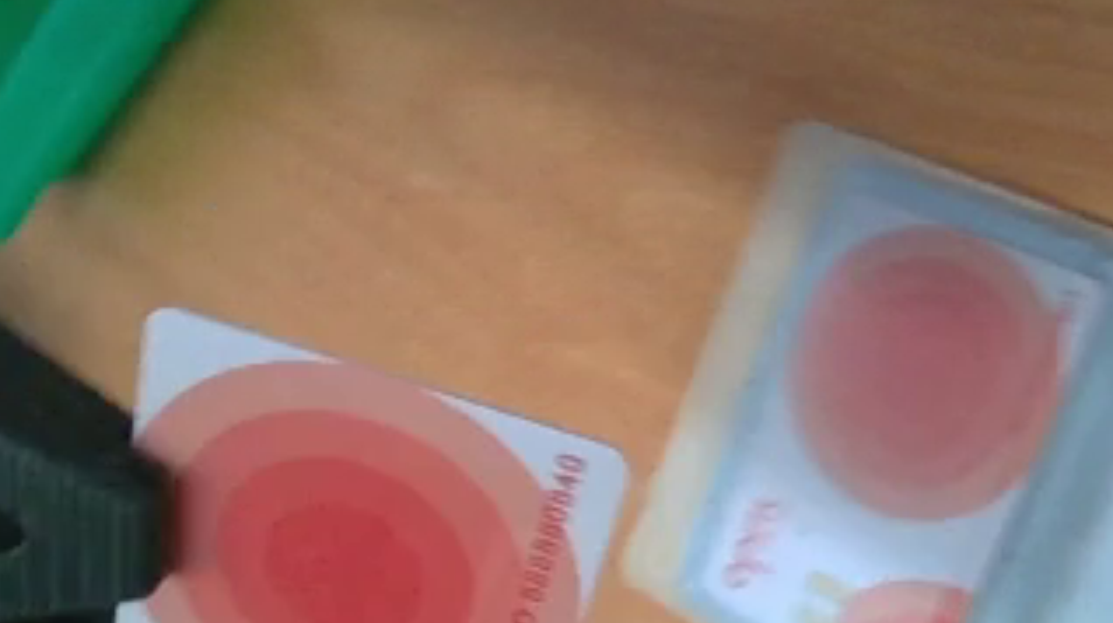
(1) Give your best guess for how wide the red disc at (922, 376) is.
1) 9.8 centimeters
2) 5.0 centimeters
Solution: 2
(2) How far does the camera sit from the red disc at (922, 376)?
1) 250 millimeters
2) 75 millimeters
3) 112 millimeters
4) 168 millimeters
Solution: 1
